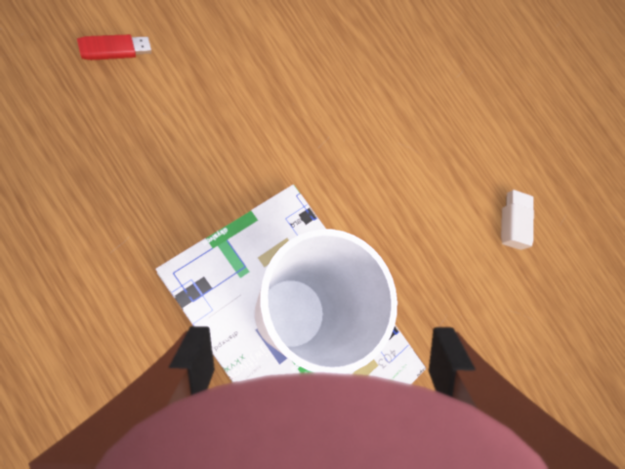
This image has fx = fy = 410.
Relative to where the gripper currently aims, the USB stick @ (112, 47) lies 0.157 metres to the left and 0.101 metres up.
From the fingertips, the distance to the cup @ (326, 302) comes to 0.156 metres.
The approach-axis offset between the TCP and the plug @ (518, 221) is 0.246 metres.
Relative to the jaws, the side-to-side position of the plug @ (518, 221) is 0.178 metres to the right.
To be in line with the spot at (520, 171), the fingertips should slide 0.199 metres to the right.
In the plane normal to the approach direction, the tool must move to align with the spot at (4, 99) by 0.219 metres to the left and 0.066 metres up.
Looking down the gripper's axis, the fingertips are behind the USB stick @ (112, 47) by 0.228 metres.
